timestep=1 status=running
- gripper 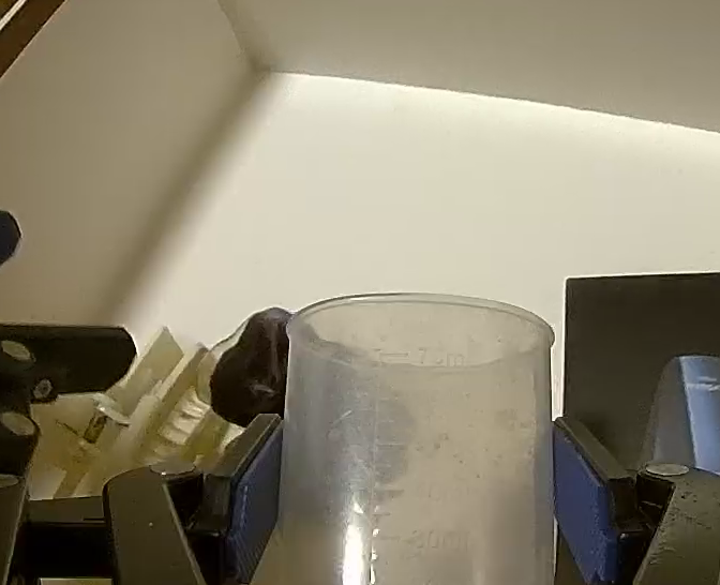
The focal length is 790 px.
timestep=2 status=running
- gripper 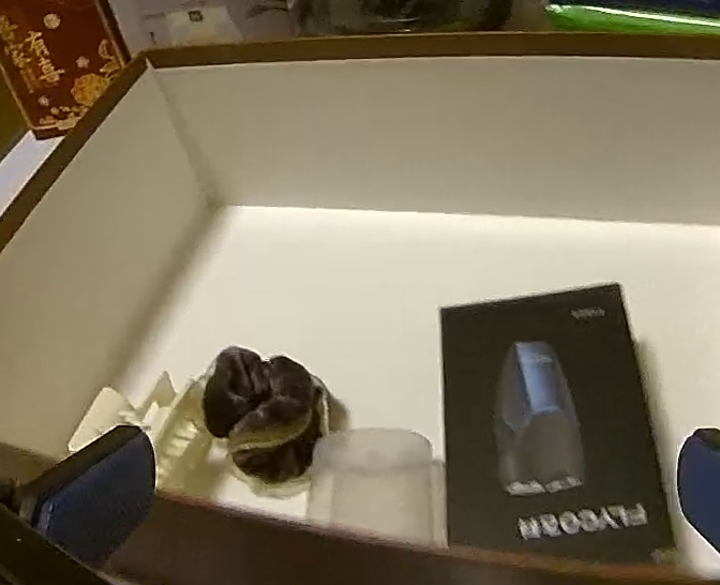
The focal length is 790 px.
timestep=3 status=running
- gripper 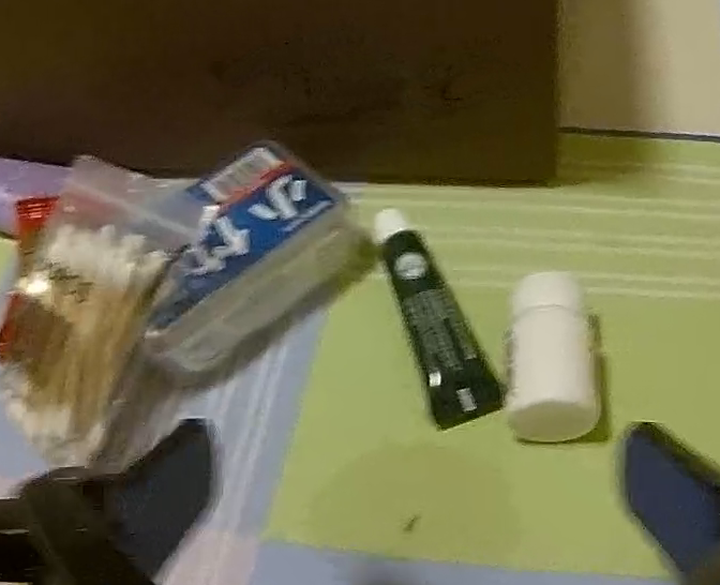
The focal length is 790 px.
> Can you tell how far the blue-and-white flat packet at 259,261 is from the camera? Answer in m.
0.259 m
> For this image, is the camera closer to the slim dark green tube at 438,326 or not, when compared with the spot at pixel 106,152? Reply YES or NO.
YES
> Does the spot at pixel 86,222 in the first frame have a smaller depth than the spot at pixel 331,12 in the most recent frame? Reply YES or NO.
NO
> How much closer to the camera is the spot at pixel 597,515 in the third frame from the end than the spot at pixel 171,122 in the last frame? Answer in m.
0.199 m
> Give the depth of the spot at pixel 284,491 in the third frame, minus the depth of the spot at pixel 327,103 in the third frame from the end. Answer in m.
-0.102 m
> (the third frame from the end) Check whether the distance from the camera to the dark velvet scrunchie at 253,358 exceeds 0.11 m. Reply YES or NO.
YES
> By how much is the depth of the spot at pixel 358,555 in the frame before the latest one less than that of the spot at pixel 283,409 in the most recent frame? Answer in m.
0.055 m
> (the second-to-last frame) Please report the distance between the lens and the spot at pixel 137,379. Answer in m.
0.414 m
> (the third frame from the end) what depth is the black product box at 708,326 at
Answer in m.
0.199 m
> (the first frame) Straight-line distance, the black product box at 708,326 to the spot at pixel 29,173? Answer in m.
0.227 m
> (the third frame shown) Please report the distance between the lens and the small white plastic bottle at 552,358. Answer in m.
0.225 m
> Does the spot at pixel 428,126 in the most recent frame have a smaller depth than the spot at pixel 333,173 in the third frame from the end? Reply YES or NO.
YES
